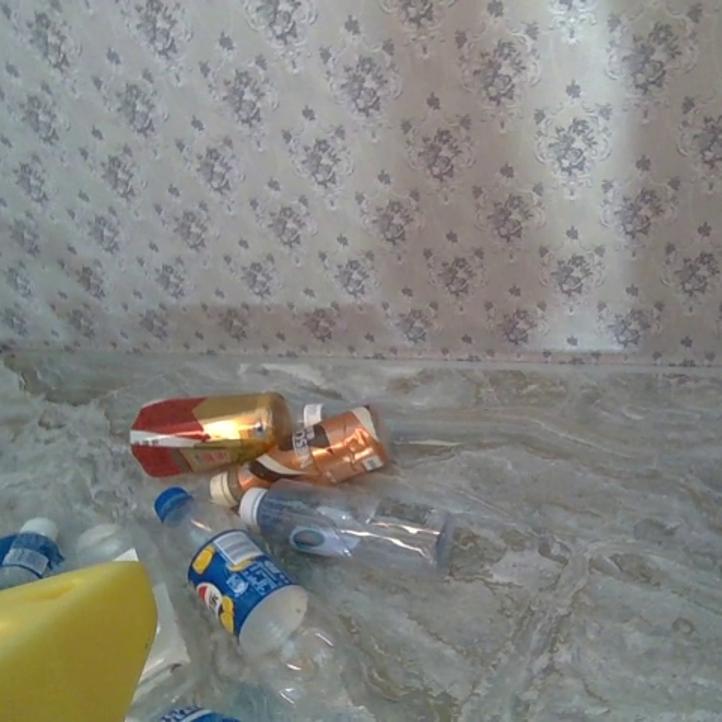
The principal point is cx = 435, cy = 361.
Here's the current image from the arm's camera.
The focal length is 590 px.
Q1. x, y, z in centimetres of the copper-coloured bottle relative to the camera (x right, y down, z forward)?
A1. [-9.6, 7.4, 51.3]

